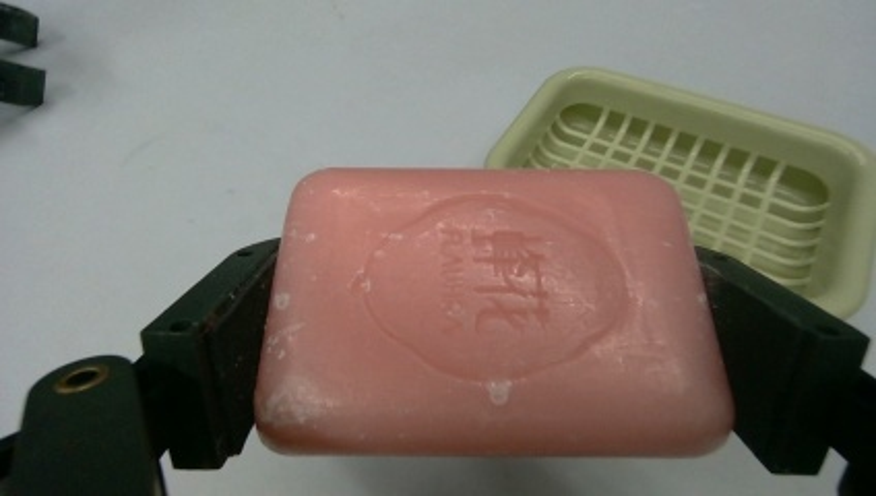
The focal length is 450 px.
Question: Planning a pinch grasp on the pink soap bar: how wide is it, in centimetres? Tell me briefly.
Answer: Width-wise, the pink soap bar comes in at 4.8 centimeters.

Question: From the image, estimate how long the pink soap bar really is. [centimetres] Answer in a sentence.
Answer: At its longest, the pink soap bar measures roughly 7.2 centimeters.

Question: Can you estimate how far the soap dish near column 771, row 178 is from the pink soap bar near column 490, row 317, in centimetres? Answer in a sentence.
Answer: The pink soap bar near column 490, row 317 and the soap dish near column 771, row 178 are 16.0 centimeters apart.

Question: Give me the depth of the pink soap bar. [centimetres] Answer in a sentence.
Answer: The range from the camera to the pink soap bar is 7.1 centimeters.

